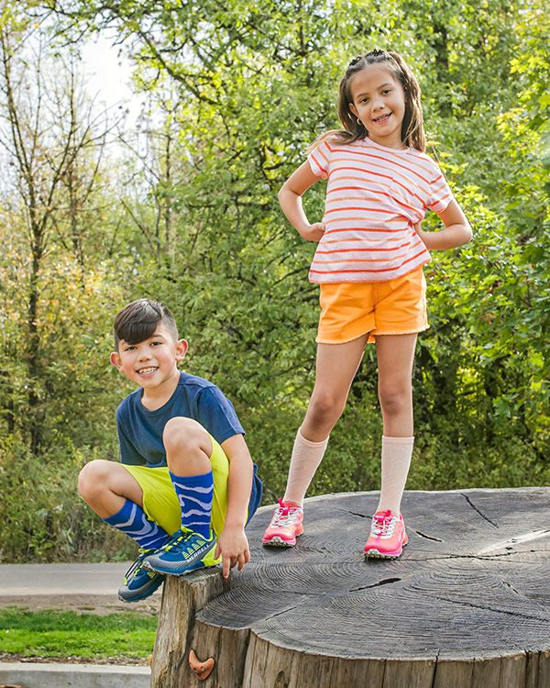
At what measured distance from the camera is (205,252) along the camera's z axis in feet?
24.3

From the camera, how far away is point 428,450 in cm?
749

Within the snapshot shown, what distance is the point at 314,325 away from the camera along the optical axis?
6.93 metres

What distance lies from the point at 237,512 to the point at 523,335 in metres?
2.49

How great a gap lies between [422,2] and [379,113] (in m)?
6.16

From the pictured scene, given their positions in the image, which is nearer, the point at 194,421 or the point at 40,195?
the point at 194,421

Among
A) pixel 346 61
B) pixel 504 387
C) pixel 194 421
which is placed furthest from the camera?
pixel 504 387

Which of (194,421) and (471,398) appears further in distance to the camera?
(471,398)

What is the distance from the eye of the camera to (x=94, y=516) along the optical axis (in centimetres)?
720

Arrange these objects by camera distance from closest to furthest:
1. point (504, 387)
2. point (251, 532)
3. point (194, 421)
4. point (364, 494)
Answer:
1. point (194, 421)
2. point (251, 532)
3. point (364, 494)
4. point (504, 387)

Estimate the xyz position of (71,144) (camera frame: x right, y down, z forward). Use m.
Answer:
(-2.16, -2.12, 9.77)

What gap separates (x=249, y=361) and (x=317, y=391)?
396 centimetres

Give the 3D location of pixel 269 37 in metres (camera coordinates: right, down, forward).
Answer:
(-0.05, -2.35, 7.03)

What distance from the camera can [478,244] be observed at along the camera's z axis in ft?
16.5

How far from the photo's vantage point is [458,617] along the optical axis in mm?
2156

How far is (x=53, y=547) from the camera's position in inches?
279

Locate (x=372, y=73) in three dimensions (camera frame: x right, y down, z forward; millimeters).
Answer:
(290, -803, 2730)

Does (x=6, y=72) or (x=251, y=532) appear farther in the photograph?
(x=6, y=72)

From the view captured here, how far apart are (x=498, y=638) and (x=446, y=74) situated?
26.0ft

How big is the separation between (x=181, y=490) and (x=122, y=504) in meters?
0.19

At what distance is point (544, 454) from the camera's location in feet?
24.8

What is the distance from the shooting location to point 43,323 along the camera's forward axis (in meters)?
8.02

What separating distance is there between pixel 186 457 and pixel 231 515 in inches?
9.3
